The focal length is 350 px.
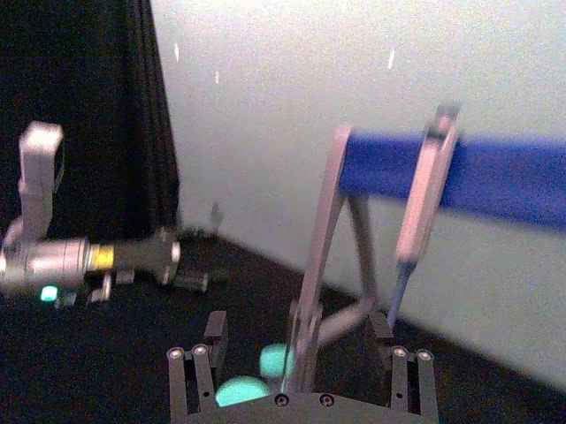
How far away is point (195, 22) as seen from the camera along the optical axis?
2.602 feet

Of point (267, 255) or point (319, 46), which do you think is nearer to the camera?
point (319, 46)

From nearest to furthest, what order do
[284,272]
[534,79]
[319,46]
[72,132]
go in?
[534,79] → [319,46] → [284,272] → [72,132]

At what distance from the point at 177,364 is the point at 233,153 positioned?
27.05 inches

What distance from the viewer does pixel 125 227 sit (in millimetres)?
1005

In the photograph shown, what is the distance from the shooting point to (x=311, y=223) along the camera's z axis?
641 mm

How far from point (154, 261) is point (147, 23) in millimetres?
800

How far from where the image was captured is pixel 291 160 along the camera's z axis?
2.128 feet

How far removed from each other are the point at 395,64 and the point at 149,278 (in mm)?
410

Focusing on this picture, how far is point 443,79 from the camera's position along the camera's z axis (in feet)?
1.368

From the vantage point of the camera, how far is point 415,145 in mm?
342

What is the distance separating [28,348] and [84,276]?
178 millimetres

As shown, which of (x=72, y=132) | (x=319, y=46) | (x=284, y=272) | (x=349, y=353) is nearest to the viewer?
(x=349, y=353)

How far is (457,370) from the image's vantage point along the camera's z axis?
40.3cm

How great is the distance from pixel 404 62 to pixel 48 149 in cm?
41.4

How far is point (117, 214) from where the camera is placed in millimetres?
983

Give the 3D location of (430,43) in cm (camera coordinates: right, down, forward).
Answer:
(18.2, -20.6, 42.0)

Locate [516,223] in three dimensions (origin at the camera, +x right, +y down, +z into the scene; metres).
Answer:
(0.186, 0.009, 0.272)

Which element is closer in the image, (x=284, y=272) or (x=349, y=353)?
(x=349, y=353)

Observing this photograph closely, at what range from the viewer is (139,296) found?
1.883ft

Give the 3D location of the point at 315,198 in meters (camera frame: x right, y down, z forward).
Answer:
(0.061, -0.025, 0.623)

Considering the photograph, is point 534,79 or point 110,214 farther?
point 110,214

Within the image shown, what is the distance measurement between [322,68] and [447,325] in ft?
1.388
